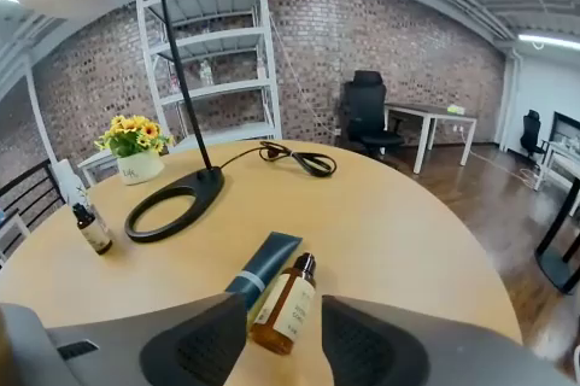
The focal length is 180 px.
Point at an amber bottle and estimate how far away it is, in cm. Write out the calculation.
Pixel: (287, 305)
Endpoints: (266, 290), (309, 311)
Size in pixels = sqrt((309 - 266)^2 + (311 - 290)^2) = 48 px
Real size: about 3.3 cm
Distance = focal length * real size / size in pixels = 180 * 3.3 / 48 = 12.4 cm
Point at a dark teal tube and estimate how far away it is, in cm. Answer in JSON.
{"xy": [263, 263], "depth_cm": 15.8}
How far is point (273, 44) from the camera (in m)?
1.627
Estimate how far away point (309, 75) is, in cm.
186.5
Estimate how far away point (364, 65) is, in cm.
185.7
